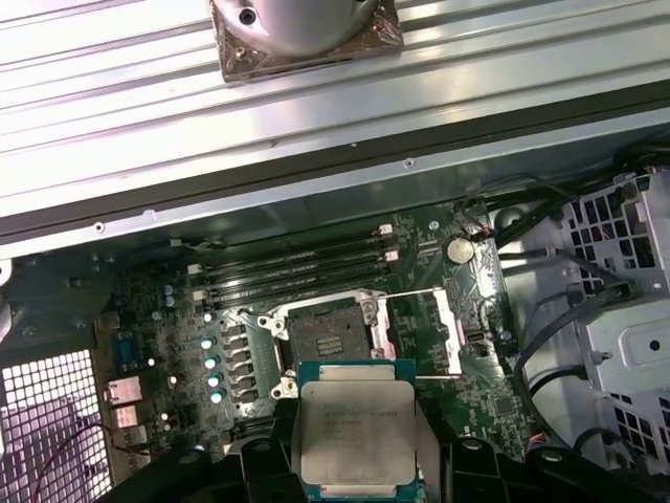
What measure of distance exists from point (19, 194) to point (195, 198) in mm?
270

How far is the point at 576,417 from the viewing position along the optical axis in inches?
12.83

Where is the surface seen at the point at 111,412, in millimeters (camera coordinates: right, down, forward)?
(-157, 111, 292)

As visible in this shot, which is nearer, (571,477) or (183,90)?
(571,477)

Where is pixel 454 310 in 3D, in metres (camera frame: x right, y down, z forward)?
(0.095, 0.042, 0.321)

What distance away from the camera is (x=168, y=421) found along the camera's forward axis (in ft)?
1.032

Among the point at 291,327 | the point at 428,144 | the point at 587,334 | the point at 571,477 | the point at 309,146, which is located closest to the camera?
the point at 571,477

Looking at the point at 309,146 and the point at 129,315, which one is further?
the point at 309,146

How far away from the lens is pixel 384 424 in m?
0.155

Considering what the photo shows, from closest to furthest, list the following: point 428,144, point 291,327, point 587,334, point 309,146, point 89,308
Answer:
1. point 428,144
2. point 587,334
3. point 89,308
4. point 291,327
5. point 309,146

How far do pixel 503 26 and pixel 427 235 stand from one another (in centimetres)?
19.6

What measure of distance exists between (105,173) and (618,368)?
0.402m

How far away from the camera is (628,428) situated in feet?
0.999

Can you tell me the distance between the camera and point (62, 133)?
0.356 meters

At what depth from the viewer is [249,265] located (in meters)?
0.325

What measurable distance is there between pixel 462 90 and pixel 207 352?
30.0 cm

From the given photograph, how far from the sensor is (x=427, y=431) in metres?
0.133

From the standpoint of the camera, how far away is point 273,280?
0.324m

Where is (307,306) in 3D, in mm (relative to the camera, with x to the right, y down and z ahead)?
(-19, 39, 322)

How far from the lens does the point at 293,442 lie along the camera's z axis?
0.418 ft

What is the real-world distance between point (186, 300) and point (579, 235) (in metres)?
0.309

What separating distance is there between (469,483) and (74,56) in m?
0.436

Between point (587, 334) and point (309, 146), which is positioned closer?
point (587, 334)
